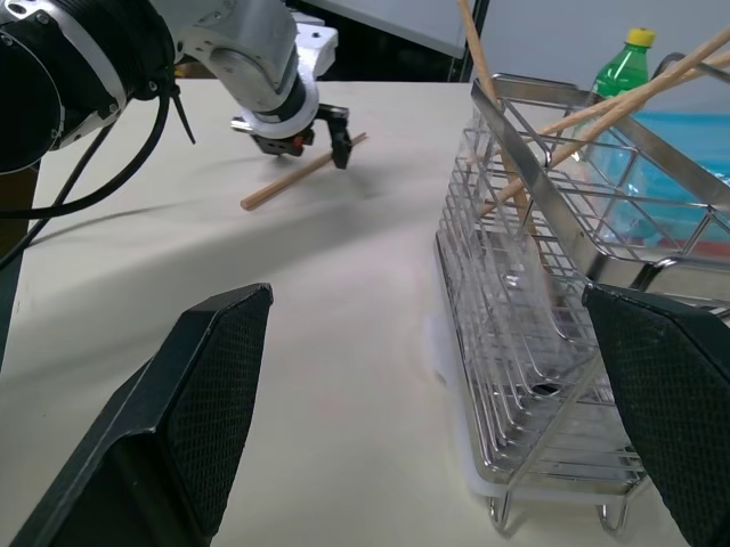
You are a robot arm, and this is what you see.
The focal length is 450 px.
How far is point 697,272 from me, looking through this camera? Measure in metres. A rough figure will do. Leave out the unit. 0.13
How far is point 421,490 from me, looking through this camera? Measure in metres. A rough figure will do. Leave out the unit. 0.21
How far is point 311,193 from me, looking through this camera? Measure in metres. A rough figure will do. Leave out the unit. 0.44
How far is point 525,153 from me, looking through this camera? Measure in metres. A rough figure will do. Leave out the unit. 0.19
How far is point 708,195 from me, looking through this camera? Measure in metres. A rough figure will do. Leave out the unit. 0.19
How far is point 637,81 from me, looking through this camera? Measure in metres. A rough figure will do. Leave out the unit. 0.53
